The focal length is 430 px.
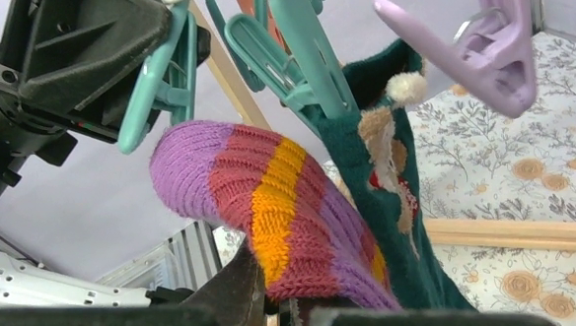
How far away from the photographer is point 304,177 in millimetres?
120

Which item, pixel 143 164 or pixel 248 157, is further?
pixel 143 164

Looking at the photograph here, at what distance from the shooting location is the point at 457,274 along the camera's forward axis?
523 mm

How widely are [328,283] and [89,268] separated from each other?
0.836 meters

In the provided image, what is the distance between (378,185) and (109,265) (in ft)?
2.619

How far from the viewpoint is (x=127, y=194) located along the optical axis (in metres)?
0.750

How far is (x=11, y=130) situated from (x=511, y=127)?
64.7cm

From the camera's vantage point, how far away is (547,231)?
1.569ft

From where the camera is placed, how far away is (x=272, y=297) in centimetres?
8.7

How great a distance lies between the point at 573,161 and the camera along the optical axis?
0.570 meters

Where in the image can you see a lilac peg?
[485,41]

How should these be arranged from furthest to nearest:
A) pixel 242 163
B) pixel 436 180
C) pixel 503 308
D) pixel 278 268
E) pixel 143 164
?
1. pixel 143 164
2. pixel 436 180
3. pixel 503 308
4. pixel 242 163
5. pixel 278 268

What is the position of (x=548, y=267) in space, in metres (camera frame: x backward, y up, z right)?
(-0.483, -0.119, 0.296)

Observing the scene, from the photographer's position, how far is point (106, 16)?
0.192 metres

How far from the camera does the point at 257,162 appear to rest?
120 millimetres

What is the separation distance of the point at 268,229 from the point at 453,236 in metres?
0.510

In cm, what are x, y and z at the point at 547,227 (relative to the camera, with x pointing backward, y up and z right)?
(-48.0, -7.2, 29.2)

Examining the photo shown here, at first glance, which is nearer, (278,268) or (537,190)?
(278,268)
